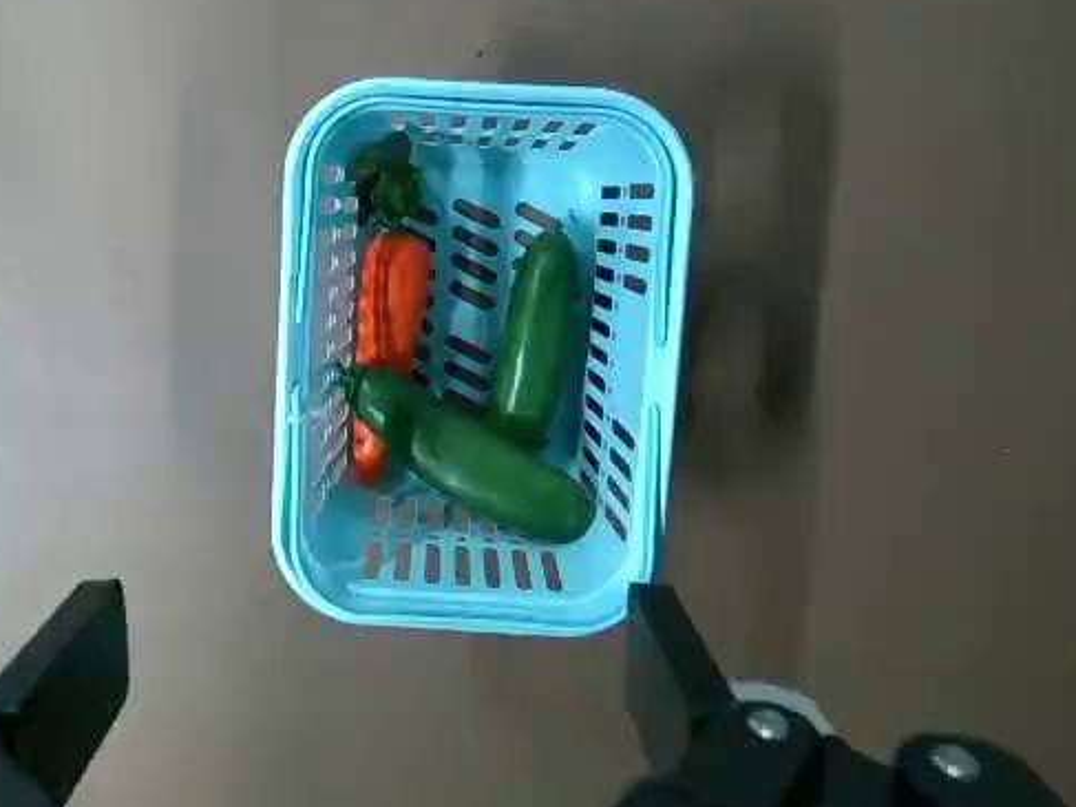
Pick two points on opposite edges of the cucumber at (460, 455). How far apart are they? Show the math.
Physical size ≈ 4.9 cm
Opposite edges: (438, 492), (481, 423)
Size in pixels = √((481 − 438)² + (492 − 423)²) = 81 px
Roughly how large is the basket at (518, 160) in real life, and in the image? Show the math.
Physical size ≈ 26.9 cm
Opposite edges: (465, 628), (493, 85)
Size in pixels = √((493 − 465)² + (628 − 85)²) = 544 px
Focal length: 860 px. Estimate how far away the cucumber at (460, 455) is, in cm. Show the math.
Distance from the camera = focal length × physical size ÷ size in pixels = 860 × 4.9 ÷ 81 = 52.0 cm
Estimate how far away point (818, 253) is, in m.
0.567
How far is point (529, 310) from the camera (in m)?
0.536
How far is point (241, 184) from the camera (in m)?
0.570
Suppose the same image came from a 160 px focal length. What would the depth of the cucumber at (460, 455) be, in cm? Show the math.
Distance from the camera = focal length × physical size ÷ size in pixels = 160 × 4.9 ÷ 81 = 9.7 cm
